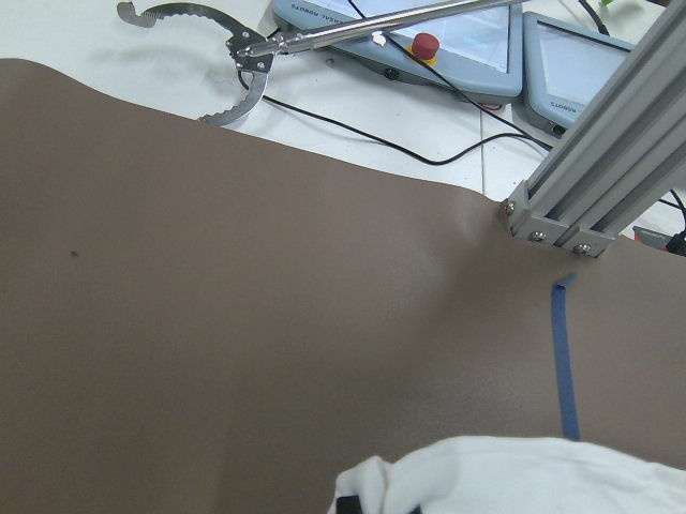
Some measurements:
I need to know: is the spot at (114, 40) nearer the camera than the spot at (326, 209) is?
=> no
I need to know: is the spot at (84, 237) nearer the camera than the spot at (183, 168) is?
=> yes
I need to know: is the spot at (379, 360) nearer the camera than the spot at (486, 117) is?
=> yes
Need depth of the spot at (190, 248) from the camera.
=> 27.3 centimetres
